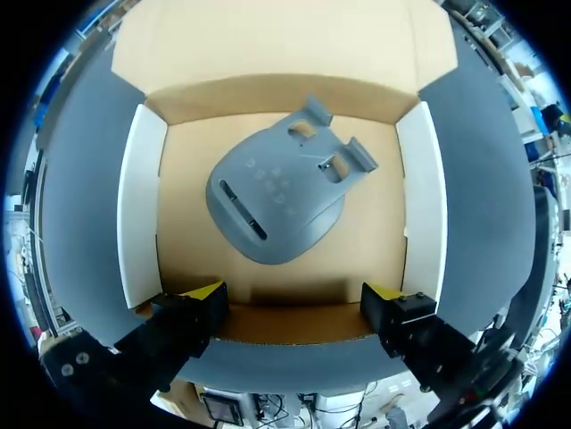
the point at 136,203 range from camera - 4.0 inches.
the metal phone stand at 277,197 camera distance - 4.4 inches.
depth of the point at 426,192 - 4.1 inches.
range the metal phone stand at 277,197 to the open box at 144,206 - 4.1 inches.
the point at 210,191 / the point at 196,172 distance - 1.1 inches.
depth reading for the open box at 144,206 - 4.3 inches.
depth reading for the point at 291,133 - 4.7 inches.
